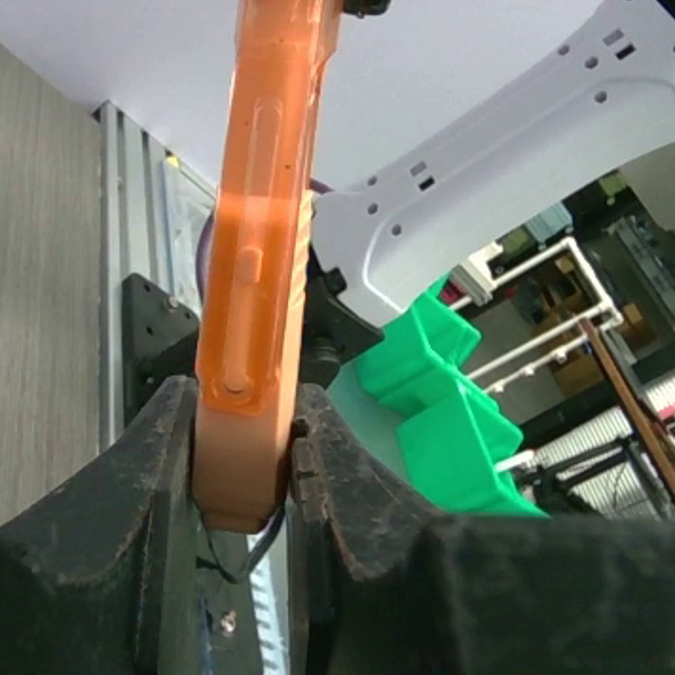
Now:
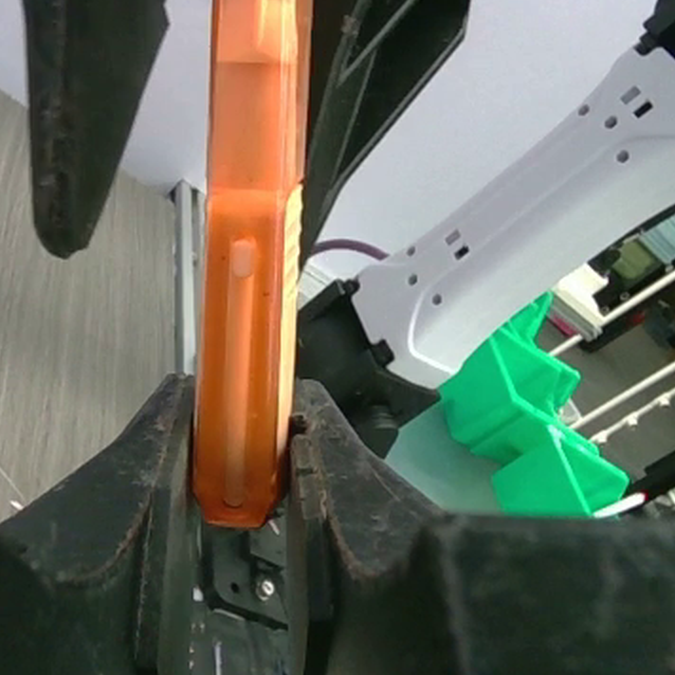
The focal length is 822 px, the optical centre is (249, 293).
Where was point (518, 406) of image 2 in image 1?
[430, 359]
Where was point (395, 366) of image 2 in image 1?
[346, 297]
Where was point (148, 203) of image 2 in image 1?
[74, 120]
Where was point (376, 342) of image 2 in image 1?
[329, 270]
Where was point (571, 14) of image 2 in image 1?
out of view
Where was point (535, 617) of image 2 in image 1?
on the gripper
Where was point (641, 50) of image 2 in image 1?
out of view
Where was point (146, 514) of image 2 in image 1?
on the gripper
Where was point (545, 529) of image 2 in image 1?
on the gripper
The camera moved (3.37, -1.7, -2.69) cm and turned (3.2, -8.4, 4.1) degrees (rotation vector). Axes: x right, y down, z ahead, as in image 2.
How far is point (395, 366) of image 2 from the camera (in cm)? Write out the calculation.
In image 1: (346, 297)
Lens distortion: small
Without the rotation = (346, 297) rotated by (-3.2, 8.4, -4.1) degrees = (473, 332)
Parallax in x = 473 − 395 = 78 px
Pixels from centre = 473 − 249 = 224 px
Depth = (focal length × move right − pixels from centre × move ahead) / parallax = (822 × 3.37 − 224 × (-2.69)) / 78 = (2770.14 − (-602.56)) / 78 = 3372.7 / 78 = 43.2 cm
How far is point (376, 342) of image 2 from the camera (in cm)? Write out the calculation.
In image 1: (329, 270)
Lens distortion: small
Without the rotation = (329, 270) rotated by (-3.2, 8.4, -4.1) degrees = (453, 306)
Parallax in x = 453 − 376 = 77 px
Pixels from centre = 453 − 249 = 204 px
Depth = (focal length × move right − pixels from centre × move ahead) / parallax = (822 × 3.37 − 204 × (-2.69)) / 77 = (2770.14 − (-548.76)) / 77 = 3318.9 / 77 = 43.1 cm
